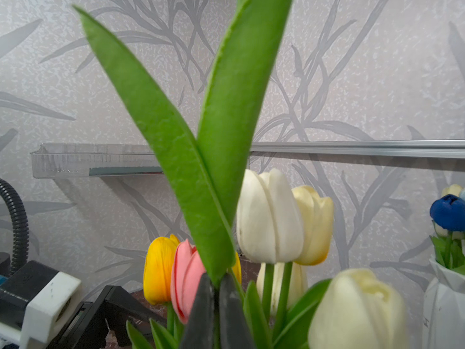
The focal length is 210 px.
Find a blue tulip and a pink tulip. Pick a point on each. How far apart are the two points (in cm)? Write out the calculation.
Blue tulip: pixel (450, 210), depth ≈ 25.9 cm
Pink tulip: pixel (188, 267), depth ≈ 12.8 cm
Offset across the image ≈ 30.3 cm
Depth offset = 25.9 - 12.8 = 13.1 cm
Distance = sqrt(offset across the image^2 + depth offset^2) = sqrt(30.3^2 + 13.1^2) = 33.0 cm
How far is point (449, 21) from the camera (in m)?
0.376
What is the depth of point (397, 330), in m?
0.076
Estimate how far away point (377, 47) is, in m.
0.471
